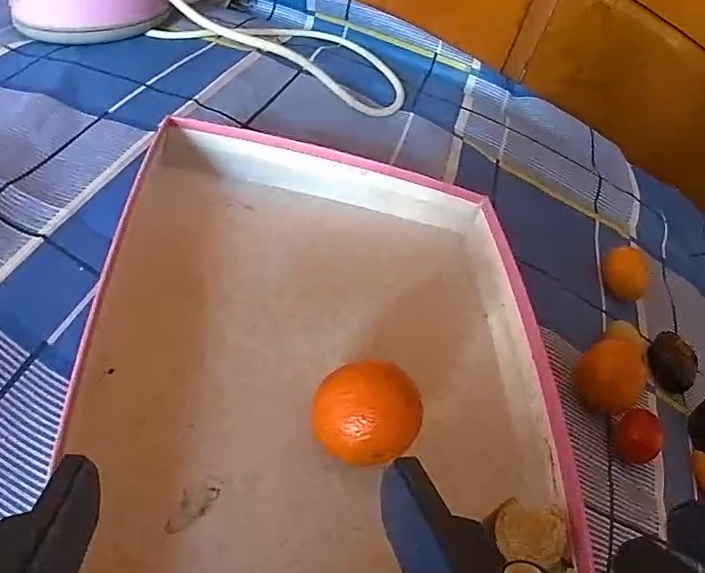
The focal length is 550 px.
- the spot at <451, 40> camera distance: 20.4 in
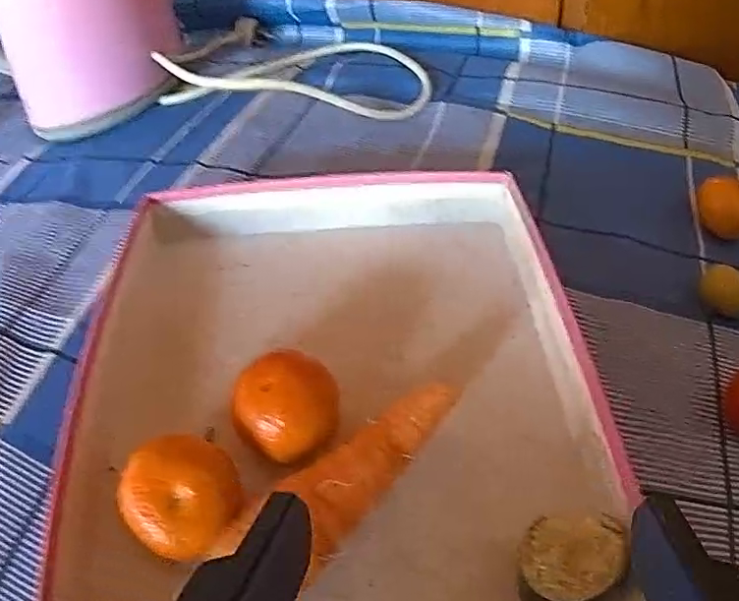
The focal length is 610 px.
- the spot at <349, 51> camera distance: 19.3 in
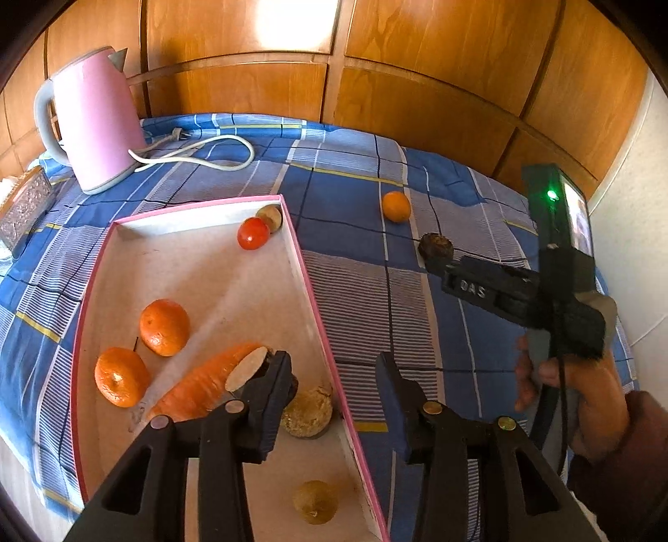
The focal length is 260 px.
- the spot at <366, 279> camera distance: 9.4 in
